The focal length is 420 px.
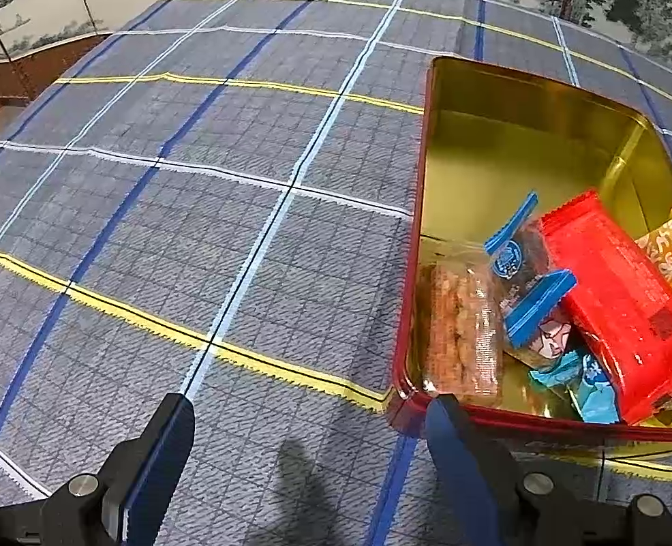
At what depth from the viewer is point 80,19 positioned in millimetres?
1101

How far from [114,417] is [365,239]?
0.530ft

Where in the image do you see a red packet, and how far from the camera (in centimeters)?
(625,305), 15.2 centimeters

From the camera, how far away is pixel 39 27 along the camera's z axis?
3.611 ft

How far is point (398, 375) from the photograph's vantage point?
0.471 ft

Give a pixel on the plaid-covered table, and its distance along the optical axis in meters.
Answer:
(189, 209), 0.245 meters

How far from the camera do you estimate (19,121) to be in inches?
12.85

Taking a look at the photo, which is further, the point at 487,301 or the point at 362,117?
the point at 362,117

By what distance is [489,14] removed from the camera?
0.429 m

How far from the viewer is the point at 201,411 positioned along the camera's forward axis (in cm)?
17.8

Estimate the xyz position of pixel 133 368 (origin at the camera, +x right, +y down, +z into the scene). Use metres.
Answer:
(-0.101, 0.047, 0.189)

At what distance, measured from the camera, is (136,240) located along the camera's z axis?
0.765ft

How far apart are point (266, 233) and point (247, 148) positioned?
0.258ft

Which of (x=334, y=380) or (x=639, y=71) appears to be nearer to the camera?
(x=334, y=380)

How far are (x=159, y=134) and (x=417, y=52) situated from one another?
9.64 inches

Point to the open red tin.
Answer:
(411, 264)

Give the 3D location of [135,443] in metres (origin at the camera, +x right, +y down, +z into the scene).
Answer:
(-0.045, 0.038, 0.081)

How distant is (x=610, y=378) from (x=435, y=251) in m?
0.107

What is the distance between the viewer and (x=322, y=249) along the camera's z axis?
227mm

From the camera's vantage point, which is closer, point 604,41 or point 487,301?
point 487,301
